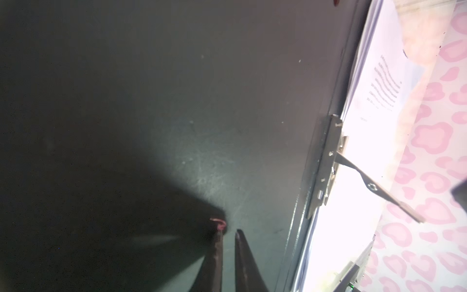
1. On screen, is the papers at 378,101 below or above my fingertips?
The papers at 378,101 appears above the fingertips in the shot.
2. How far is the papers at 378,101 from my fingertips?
Looks like 0.242 meters.
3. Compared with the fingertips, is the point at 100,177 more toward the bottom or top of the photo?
The point at 100,177 is nearer the top of the photo than the fingertips.
